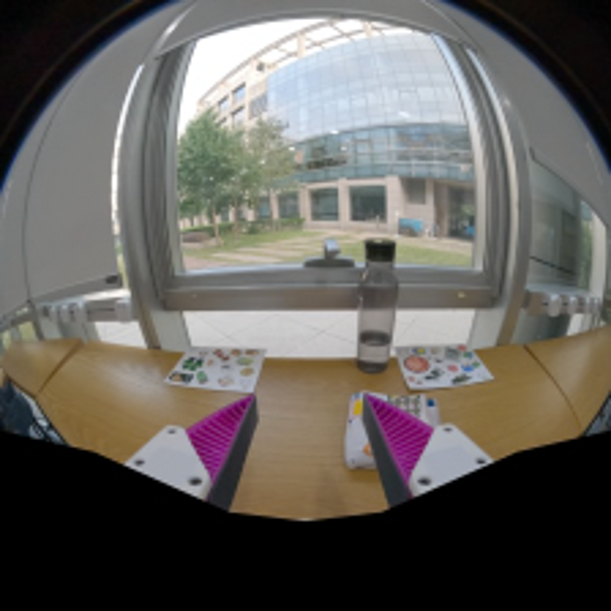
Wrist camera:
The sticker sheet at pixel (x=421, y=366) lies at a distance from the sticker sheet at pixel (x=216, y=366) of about 0.438 m.
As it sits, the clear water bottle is 0.243 m tall.
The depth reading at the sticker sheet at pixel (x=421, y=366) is 0.446 m.
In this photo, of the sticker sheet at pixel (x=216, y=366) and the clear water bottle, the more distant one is the sticker sheet.
